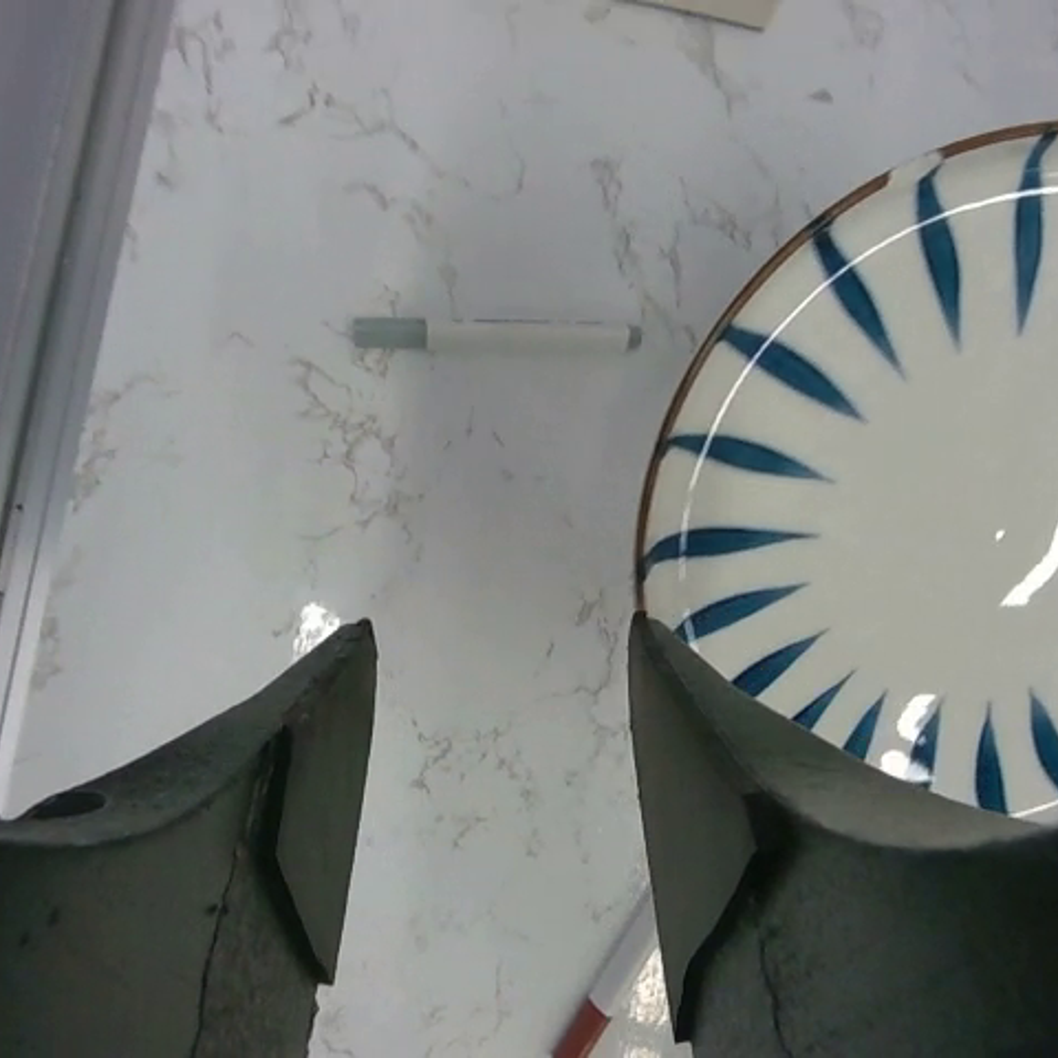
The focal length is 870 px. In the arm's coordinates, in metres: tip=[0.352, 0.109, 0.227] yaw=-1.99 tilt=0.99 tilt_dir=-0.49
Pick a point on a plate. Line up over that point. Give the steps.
Plate: at (920, 519)
Going straight down, the gripper lands at: (451, 632)
Offset right in the image ≈ 0.128 m
Offset up in the image ≈ 0.033 m
Image right, in the arm's axes = (cos(yaw), sin(yaw)) = (cos(-1.99), sin(-1.99)) = (-0.407, -0.913)
Image up, in the arm's axes = (-sin(yaw), cos(yaw)) = (0.913, -0.407)
Move = offset right · image right + offset up · image up = 0.128 · (-0.407, -0.913) + 0.033 · (0.913, -0.407) = (-0.022, -0.130) m
Goal = tip + move = (0.352, 0.109) + (-0.022, -0.130) = (0.330, -0.021) m
Distance to move = √((-0.022)² + (-0.130)²) = 0.132 m
Lined up before the move (within 0.02 m)? 0.132 ≥ 0.02, so no
